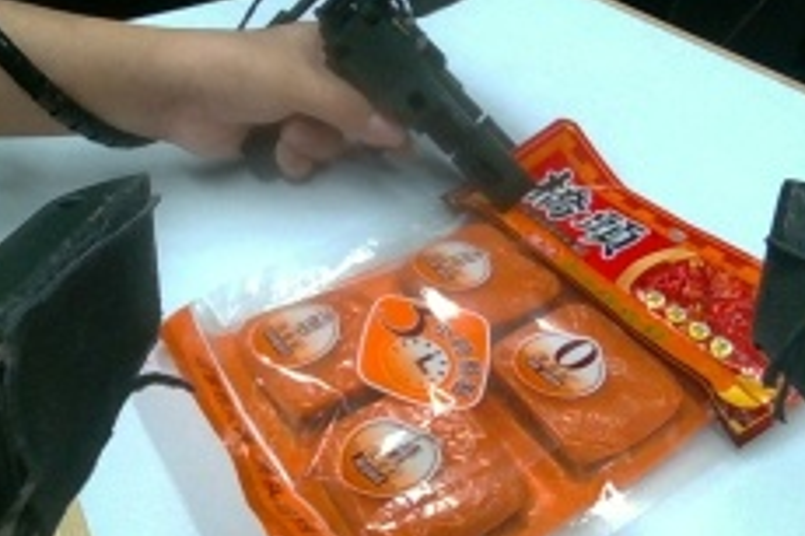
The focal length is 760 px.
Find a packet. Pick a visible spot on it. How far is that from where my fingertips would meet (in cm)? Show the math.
Where the fingertips would meet: at (440, 229), depth ≈ 11.2 cm
Packet: at (435, 404), depth ≈ 28.3 cm
Ahead = object depth - fingertip depth = 28.3 - 11.2 = 17.1 cm
Right of the fingertips ≈ 1.2 cm
Down from the fingertips ≈ 7.5 cm
Distance = √(ahead² + right² + down²) = √(17.1² + 1.2² + 7.5²) = 18.7 cm
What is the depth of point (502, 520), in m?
0.253
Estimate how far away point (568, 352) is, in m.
0.305
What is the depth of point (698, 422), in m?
0.290
